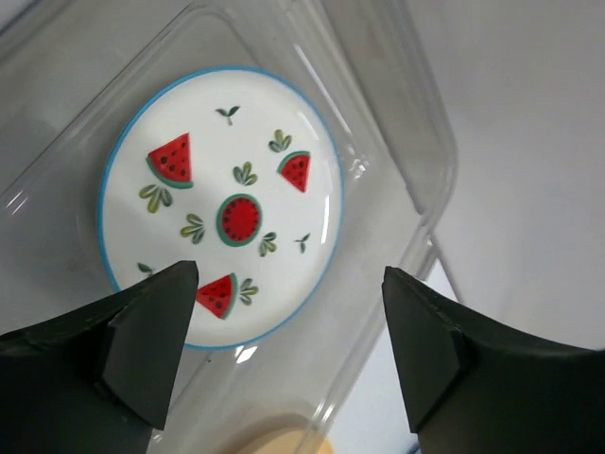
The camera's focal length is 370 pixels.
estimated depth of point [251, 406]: 34.9 cm
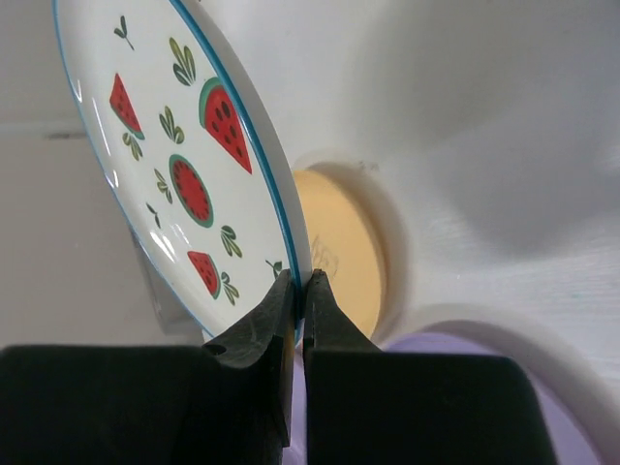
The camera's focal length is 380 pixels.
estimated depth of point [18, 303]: 65.3 cm
